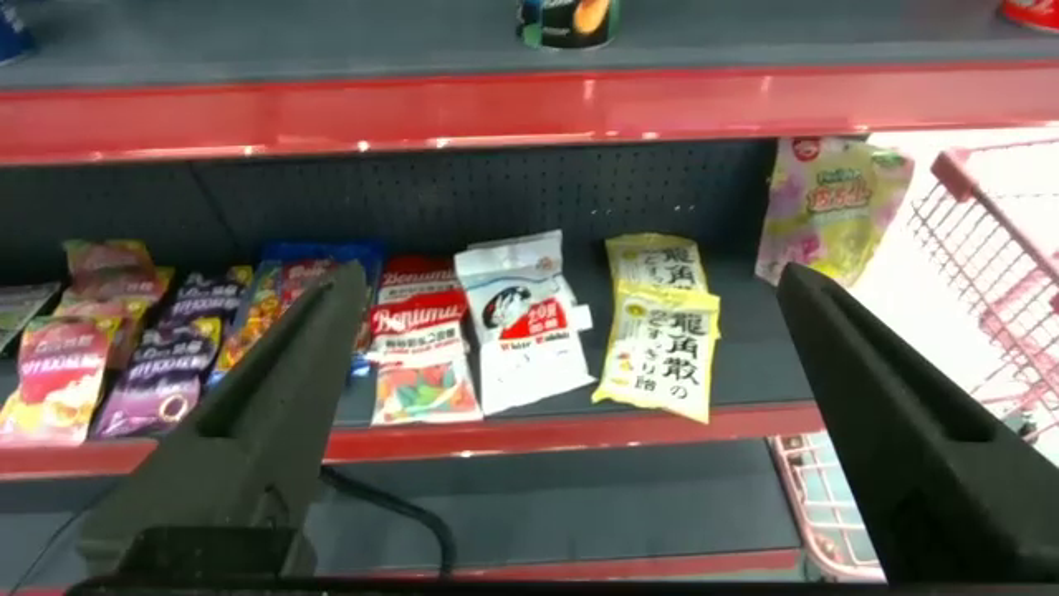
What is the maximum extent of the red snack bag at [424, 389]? My estimate is 6.3 inches.
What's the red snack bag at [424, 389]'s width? Maybe 4.3 inches.
